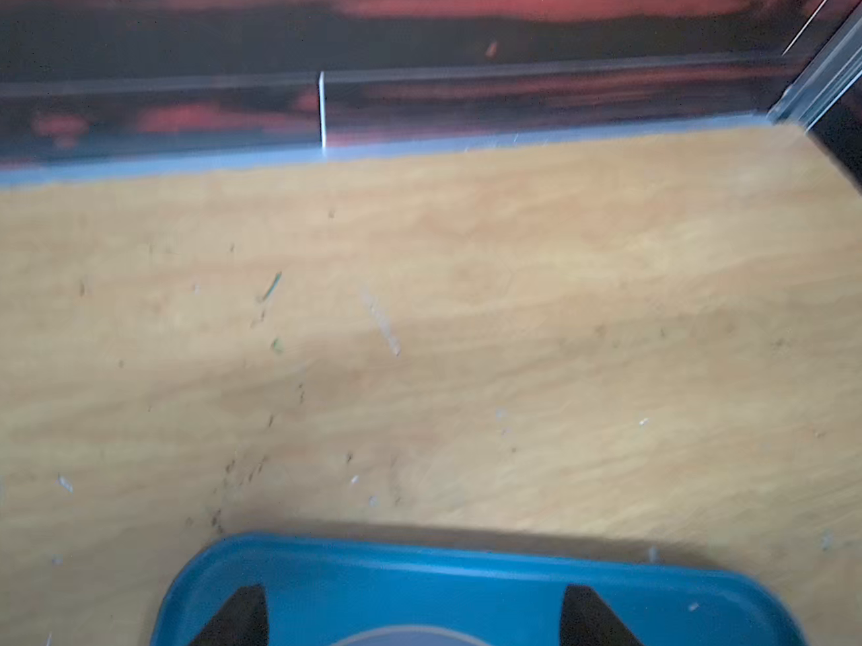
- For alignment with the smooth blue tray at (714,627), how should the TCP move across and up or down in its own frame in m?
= right 0.153 / down 0.123
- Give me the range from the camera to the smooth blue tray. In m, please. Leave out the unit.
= 0.220
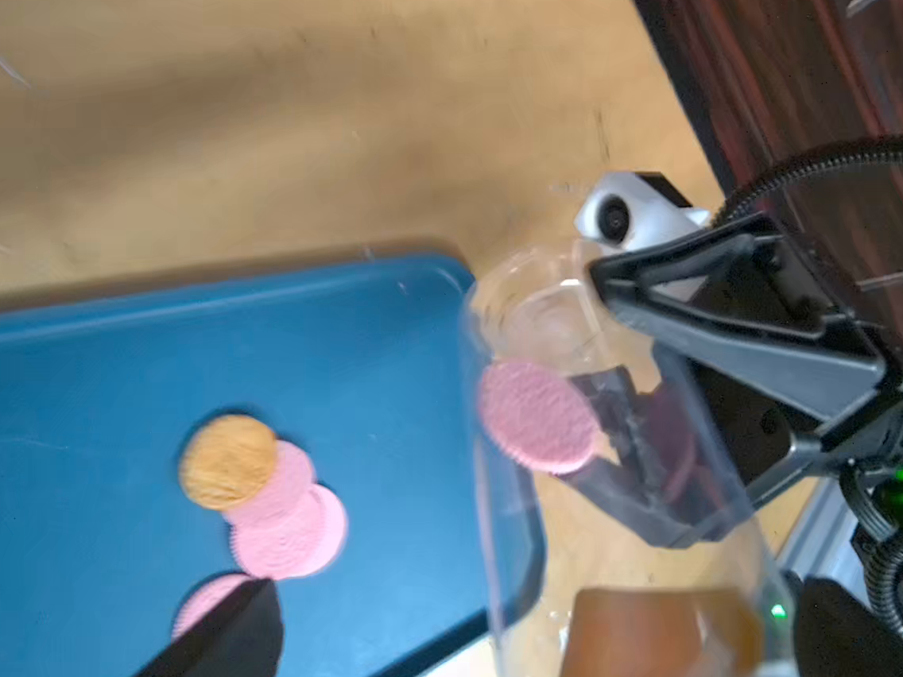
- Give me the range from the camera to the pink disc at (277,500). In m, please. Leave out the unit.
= 0.274
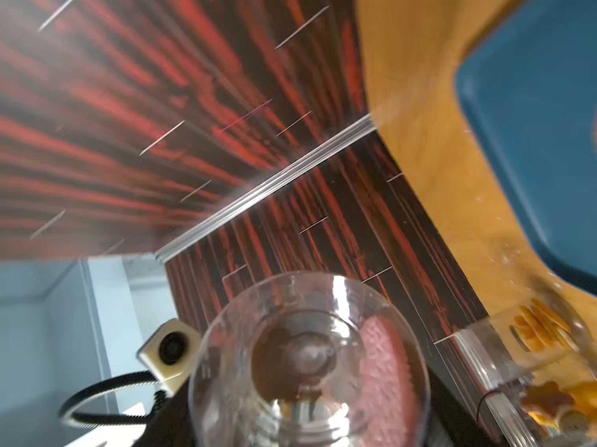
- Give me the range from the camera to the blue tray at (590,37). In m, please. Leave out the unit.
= 0.143
